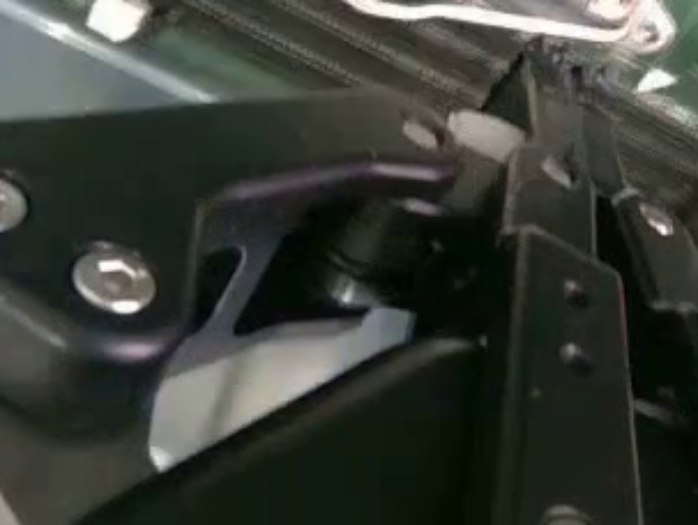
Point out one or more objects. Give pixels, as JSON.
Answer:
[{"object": "thin silvery wire lever", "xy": [471, 17]}]

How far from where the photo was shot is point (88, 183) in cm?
8.1

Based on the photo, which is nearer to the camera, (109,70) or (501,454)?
(501,454)

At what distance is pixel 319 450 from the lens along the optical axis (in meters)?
0.07

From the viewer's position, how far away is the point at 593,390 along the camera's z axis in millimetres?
79

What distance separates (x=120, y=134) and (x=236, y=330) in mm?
26

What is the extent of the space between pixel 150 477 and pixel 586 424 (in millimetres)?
34

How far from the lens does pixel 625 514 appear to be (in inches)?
2.67

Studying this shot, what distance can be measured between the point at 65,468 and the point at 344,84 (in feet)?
0.52

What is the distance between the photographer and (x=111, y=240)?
7.7 centimetres

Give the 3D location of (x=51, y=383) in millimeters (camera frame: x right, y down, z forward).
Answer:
(-21, 9, 71)

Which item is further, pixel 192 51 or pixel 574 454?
pixel 192 51

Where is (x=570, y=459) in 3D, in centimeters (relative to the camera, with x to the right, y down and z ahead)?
(1.7, 1.5, 7.1)

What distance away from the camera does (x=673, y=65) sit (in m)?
0.20

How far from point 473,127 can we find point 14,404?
0.243 ft

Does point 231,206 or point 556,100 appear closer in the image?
point 231,206

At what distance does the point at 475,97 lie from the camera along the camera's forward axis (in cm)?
21.4

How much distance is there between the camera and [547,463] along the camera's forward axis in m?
0.07
